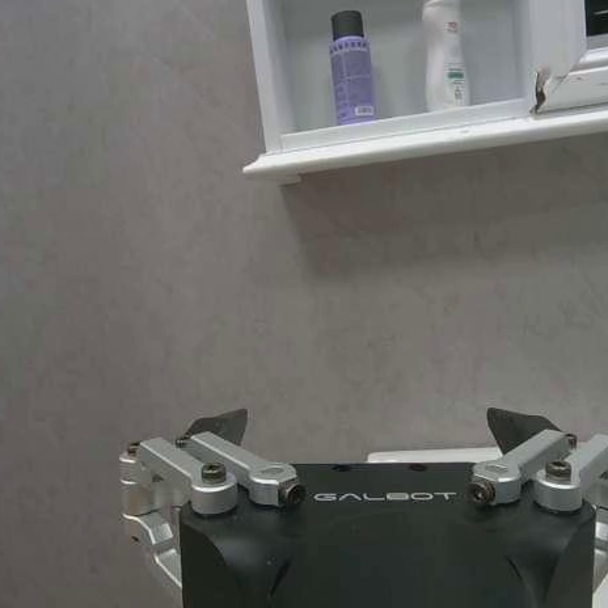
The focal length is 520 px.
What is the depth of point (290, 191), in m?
0.63
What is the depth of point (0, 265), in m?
0.72
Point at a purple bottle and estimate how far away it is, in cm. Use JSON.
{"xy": [351, 68], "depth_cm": 56.1}
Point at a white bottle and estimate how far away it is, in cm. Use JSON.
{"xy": [446, 46], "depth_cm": 56.5}
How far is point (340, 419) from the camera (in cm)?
68.7
